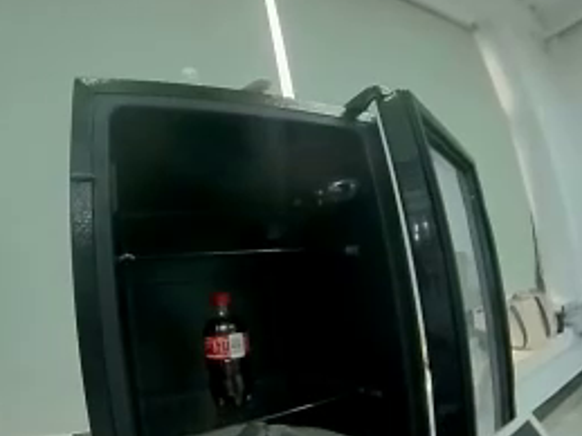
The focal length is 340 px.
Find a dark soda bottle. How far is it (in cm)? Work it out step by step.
Pixel: (225, 338)
Edge pixels: (222, 292), (231, 409)
Span in pixels = sqrt((231 - 222)^2 + (409 - 292)^2) = 117 px
Real span: about 16.1 cm
Depth = focal length * real span / span in pixels = 340 * 16.1 / 117 = 46.8 cm
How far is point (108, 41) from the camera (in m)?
1.029
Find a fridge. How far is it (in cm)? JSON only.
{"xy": [344, 234], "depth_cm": 44.8}
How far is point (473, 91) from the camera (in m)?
1.783
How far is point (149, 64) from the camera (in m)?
1.073
